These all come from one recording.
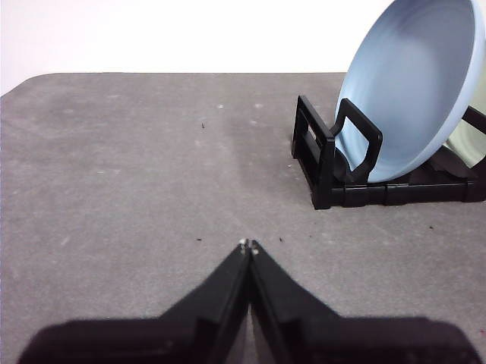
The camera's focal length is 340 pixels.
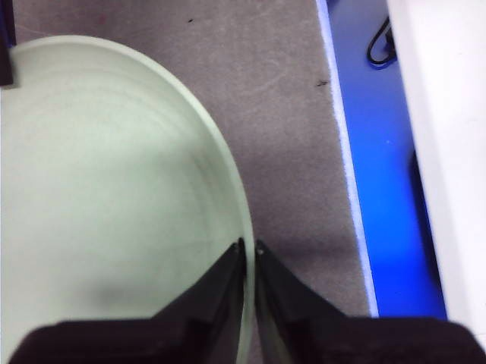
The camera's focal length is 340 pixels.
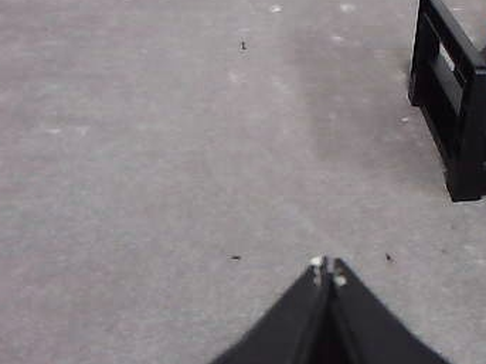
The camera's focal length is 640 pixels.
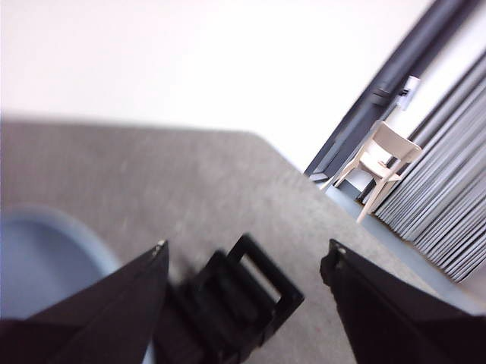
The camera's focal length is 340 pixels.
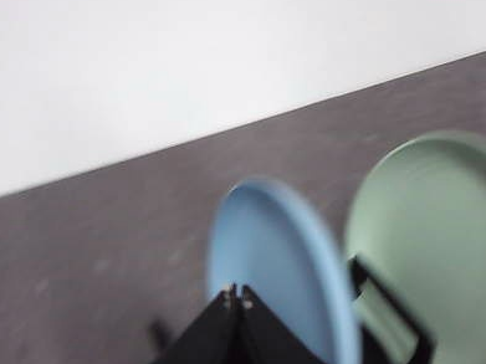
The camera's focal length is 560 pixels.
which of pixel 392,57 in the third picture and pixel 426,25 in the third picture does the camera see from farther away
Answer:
pixel 392,57 in the third picture
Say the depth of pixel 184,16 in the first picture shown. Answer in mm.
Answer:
680
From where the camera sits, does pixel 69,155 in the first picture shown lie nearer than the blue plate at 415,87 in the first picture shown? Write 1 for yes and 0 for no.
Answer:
0
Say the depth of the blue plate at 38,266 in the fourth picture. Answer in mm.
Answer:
225
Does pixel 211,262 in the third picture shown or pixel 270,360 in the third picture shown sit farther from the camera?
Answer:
pixel 211,262 in the third picture shown
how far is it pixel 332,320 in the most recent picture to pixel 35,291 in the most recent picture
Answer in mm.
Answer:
388
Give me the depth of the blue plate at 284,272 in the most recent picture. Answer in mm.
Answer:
414
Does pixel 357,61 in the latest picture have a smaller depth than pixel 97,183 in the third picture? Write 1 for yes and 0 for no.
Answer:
0
